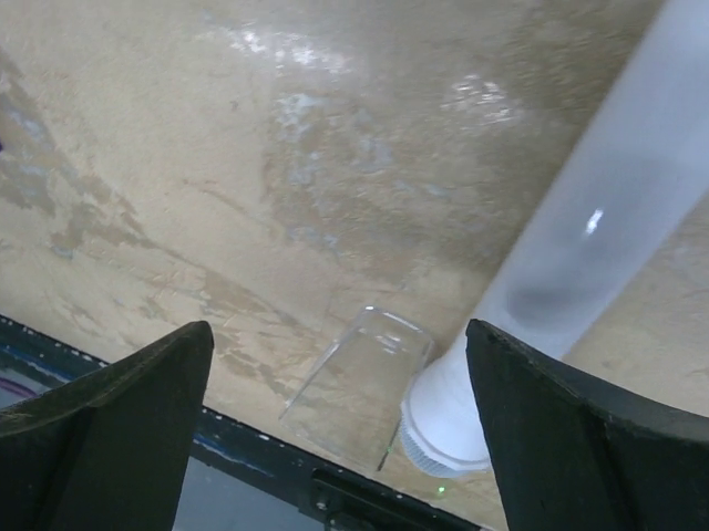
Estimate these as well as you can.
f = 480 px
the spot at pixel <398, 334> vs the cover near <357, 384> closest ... The spot at pixel <398, 334>.
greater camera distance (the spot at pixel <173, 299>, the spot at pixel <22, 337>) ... The spot at pixel <22, 337>.
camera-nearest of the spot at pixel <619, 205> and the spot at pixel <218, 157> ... The spot at pixel <619, 205>.
